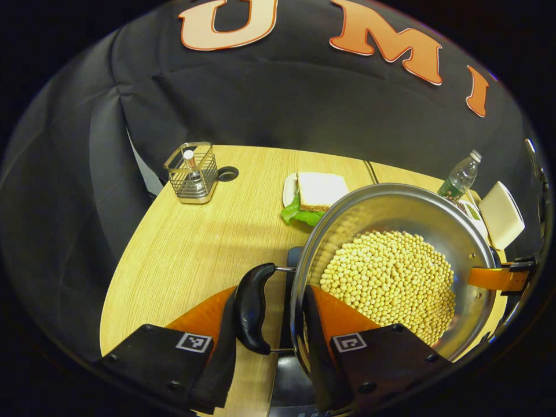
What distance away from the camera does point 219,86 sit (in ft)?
1.20

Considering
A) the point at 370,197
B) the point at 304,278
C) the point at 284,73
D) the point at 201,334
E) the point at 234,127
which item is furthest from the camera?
the point at 234,127

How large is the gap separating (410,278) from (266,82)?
0.52 metres

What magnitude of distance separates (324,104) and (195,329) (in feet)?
1.70

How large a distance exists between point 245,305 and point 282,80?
0.48m

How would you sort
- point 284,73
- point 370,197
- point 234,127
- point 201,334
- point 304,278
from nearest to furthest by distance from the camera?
1. point 201,334
2. point 304,278
3. point 370,197
4. point 284,73
5. point 234,127

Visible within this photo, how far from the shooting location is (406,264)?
188 mm

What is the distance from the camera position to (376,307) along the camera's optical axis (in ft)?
0.52

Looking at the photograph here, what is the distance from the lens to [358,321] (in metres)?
0.08

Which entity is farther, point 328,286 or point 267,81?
point 267,81

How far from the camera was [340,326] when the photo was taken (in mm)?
82

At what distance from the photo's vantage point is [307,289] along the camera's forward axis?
12.9 cm

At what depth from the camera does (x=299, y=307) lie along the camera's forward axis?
0.11m

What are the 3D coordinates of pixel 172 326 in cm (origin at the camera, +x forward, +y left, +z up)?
(7.0, 5.9, -7.6)

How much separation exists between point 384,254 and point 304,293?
138 millimetres

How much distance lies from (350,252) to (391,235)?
7.6 cm

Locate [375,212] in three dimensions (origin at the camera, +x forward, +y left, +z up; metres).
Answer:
(0.206, -0.121, -0.006)

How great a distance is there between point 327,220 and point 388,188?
0.10 m

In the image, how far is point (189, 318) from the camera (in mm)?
82

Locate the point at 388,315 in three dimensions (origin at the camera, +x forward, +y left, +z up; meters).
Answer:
(0.149, -0.130, -0.139)

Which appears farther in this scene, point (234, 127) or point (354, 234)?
point (234, 127)

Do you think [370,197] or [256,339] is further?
[370,197]

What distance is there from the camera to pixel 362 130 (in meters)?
0.44
